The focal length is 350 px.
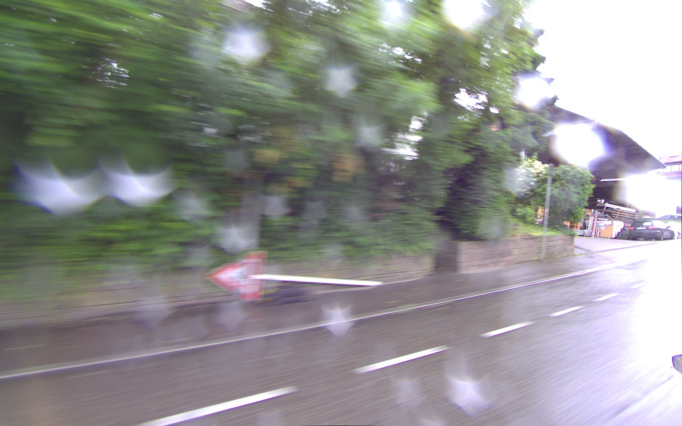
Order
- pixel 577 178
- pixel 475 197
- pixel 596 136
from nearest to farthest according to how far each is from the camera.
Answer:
1. pixel 475 197
2. pixel 577 178
3. pixel 596 136

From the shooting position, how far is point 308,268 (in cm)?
667

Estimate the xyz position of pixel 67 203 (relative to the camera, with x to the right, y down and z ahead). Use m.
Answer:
(-3.67, -0.15, 4.65)

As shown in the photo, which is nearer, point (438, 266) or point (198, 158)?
point (198, 158)

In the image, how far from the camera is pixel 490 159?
9.10 meters

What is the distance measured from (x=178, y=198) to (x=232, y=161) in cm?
96

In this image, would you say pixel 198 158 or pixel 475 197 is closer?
pixel 198 158

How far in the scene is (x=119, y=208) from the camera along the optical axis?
16.3 feet

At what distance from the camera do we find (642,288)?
7790 mm

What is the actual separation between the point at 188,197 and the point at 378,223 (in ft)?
12.4

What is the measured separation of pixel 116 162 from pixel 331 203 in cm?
343

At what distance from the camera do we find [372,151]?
6.65m

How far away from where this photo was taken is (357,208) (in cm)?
712

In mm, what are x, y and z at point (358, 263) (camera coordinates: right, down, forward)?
(318, 975, 7332)

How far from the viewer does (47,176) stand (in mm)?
4567

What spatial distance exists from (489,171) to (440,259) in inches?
101

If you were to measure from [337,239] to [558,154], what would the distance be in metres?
37.8

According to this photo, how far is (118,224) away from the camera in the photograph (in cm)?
495

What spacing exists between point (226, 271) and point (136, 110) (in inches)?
105

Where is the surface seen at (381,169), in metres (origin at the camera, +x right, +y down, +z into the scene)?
(0.92, -1.07, 8.52)

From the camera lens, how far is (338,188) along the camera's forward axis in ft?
21.4

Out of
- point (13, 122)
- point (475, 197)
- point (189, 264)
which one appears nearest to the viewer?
point (13, 122)

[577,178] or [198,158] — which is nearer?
[198,158]
